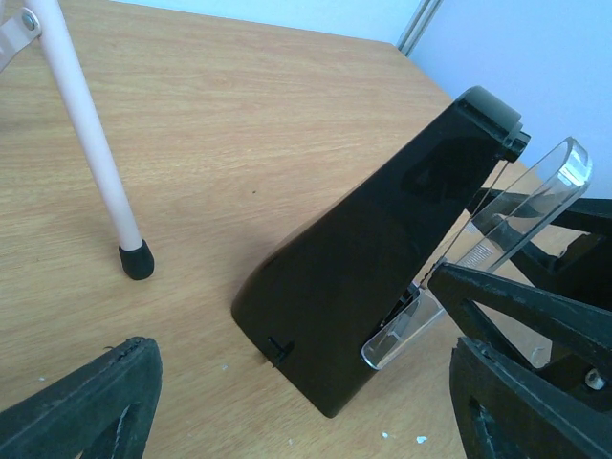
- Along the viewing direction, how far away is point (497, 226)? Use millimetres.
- Approx. 150 millimetres.
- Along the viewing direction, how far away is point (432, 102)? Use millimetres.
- Approx. 691 millimetres.
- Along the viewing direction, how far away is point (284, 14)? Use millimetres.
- Approx. 642 millimetres.
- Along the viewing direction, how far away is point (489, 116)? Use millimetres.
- Approx. 143 millimetres.
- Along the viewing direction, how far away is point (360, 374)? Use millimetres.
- Approx. 215 millimetres.
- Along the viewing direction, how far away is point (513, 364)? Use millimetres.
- Approx. 75 millimetres.
